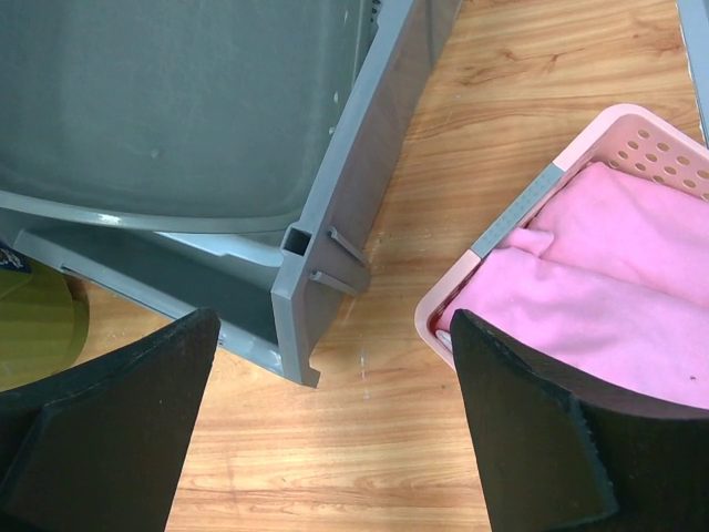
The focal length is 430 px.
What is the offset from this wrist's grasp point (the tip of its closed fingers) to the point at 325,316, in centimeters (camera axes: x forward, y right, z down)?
(17.7, -1.3, 2.0)

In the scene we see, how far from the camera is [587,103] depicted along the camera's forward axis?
1.209 ft

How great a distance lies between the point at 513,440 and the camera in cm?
9.5

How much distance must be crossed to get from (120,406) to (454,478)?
320mm

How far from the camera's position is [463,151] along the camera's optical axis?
1.260ft

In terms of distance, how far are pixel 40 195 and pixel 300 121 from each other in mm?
177

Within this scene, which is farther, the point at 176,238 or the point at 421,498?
the point at 421,498

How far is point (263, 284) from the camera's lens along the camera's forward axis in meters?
0.389

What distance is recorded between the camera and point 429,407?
0.356 metres

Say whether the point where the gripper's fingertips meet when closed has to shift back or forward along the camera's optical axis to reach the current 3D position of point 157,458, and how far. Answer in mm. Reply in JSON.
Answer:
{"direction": "back", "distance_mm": 43}

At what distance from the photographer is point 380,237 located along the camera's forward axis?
388 millimetres

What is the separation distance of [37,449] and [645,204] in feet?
1.168

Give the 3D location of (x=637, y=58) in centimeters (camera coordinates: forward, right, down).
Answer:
(36.6, 24.6, -17.6)

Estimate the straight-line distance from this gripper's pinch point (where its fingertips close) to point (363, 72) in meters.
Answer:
0.150

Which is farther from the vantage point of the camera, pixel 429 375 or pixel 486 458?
pixel 429 375

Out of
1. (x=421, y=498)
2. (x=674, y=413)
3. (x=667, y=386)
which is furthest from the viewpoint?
(x=421, y=498)

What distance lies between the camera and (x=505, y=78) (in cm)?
38.7

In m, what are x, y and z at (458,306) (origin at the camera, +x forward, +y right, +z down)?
(0.286, 0.071, 0.028)

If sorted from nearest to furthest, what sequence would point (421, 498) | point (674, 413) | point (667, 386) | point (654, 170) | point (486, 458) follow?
1. point (674, 413)
2. point (486, 458)
3. point (667, 386)
4. point (654, 170)
5. point (421, 498)

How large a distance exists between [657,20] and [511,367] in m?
0.425

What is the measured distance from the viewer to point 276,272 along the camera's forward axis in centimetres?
39.3

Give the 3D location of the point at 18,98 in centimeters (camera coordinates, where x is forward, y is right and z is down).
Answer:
(27.1, -21.2, -10.5)

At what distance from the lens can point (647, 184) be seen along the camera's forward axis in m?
0.307

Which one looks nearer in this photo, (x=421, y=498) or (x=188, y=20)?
(x=188, y=20)

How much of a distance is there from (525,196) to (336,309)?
175 millimetres

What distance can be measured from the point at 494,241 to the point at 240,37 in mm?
238

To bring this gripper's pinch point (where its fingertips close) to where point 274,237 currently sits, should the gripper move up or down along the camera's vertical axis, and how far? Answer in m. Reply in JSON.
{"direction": "up", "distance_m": 0.037}
